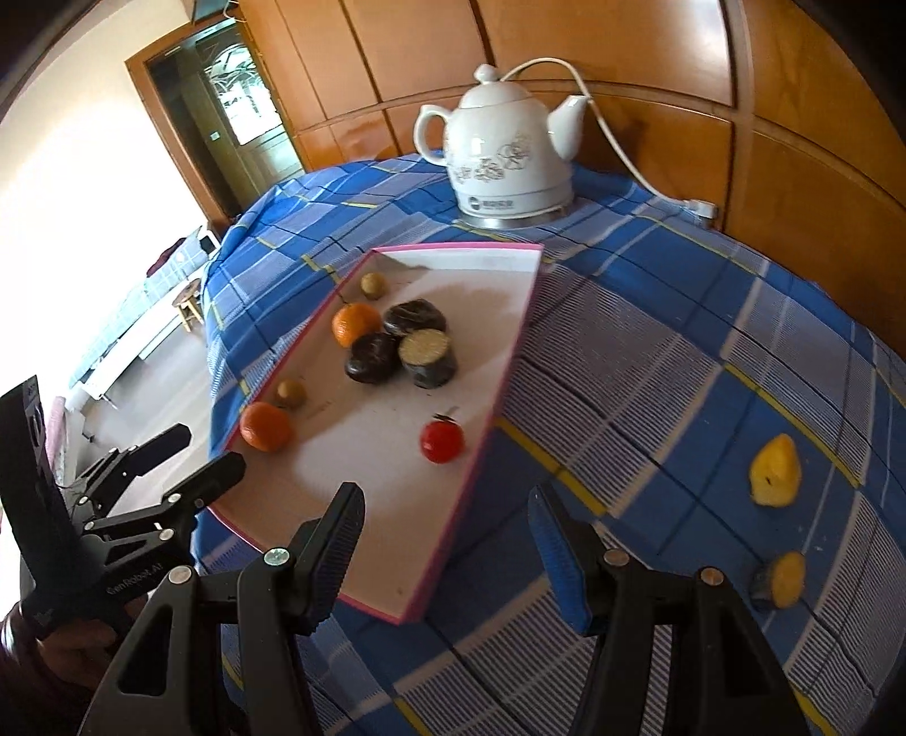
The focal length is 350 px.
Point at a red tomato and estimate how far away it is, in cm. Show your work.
Position in the image: (442, 440)
Edge pixels: (425, 457), (459, 423)
Apparent size = √((459 - 425)² + (457 - 423)²) = 48 px
Physical size ≈ 2.7 cm
Depth = focal length · physical size / apparent size = 350 · 2.7 / 48 = 19.7 cm
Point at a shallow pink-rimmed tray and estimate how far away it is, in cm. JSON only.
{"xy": [482, 448], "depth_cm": 18.3}
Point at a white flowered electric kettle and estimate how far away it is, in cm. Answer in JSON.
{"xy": [504, 162], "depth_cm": 29.8}
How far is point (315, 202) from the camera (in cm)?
67.4
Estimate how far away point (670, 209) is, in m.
0.329
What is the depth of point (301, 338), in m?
0.288
